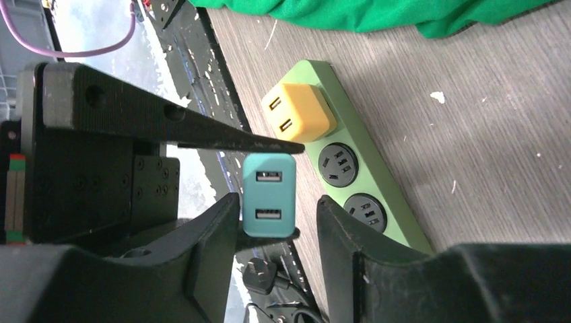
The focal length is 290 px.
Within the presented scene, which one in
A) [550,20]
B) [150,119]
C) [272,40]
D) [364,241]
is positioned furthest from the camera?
[272,40]

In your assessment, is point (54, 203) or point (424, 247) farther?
point (424, 247)

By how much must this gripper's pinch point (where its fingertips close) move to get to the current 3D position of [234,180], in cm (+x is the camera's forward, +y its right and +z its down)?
(22.6, -5.8, 0.2)

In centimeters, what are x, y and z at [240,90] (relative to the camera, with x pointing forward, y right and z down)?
(34.2, -4.9, -8.8)

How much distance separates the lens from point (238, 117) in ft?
1.16

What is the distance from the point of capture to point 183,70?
1.345ft

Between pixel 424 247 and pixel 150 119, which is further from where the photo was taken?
pixel 424 247

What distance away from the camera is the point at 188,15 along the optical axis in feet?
1.26

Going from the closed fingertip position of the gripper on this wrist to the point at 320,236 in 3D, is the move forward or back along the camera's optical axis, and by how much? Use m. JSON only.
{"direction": "back", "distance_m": 0.021}

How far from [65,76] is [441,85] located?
8.31 inches

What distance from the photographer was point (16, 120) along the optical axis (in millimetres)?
96

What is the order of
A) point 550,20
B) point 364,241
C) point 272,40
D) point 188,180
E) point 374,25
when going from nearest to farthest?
point 364,241 → point 550,20 → point 374,25 → point 272,40 → point 188,180

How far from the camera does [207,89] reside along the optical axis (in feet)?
1.25

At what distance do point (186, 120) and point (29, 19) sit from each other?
1108 millimetres

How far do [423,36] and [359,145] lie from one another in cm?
8.5

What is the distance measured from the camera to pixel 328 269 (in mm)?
109

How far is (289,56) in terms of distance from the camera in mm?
284

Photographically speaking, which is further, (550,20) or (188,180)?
(188,180)

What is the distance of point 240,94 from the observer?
0.34 m

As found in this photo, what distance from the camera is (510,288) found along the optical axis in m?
0.03

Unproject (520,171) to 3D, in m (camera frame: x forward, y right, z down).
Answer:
(0.179, 0.148, 0.004)

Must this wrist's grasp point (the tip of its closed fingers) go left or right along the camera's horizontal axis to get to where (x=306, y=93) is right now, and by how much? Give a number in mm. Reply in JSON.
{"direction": "right", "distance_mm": 21}

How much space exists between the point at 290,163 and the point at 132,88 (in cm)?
7.3

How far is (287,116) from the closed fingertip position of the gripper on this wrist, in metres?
0.07

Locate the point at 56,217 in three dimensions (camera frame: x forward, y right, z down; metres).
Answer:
(0.099, -0.078, 0.018)

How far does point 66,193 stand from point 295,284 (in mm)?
280

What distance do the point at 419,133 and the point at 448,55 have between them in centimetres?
5.5
